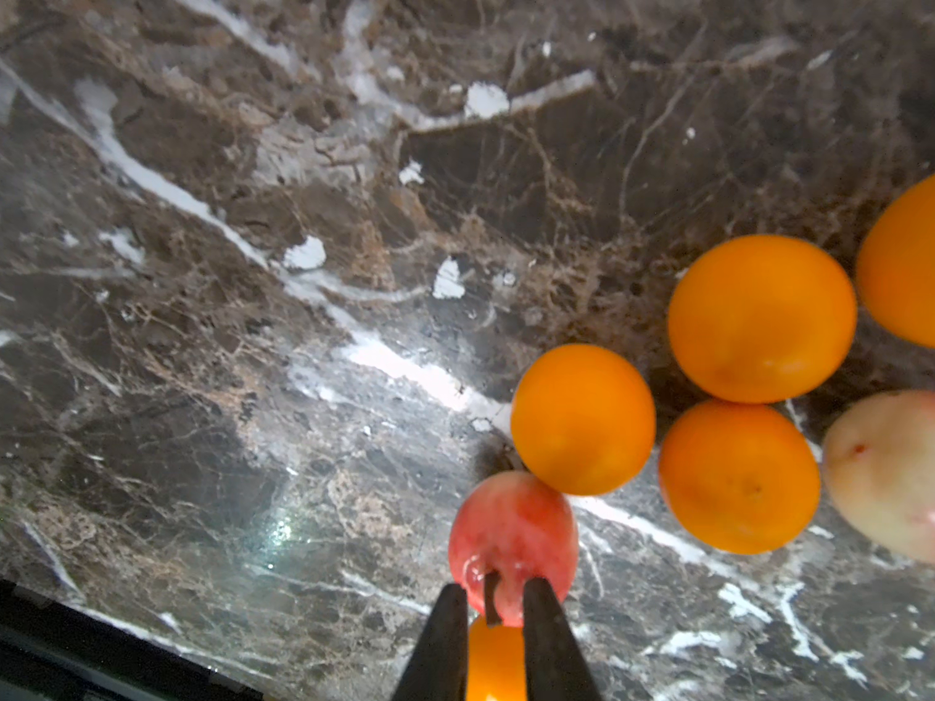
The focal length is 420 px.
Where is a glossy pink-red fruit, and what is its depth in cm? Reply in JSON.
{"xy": [515, 535], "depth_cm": 10.0}
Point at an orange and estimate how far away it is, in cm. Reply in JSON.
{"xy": [762, 304], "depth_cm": 7.7}
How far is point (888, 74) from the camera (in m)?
0.08
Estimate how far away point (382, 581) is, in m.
0.15
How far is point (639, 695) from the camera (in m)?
0.15
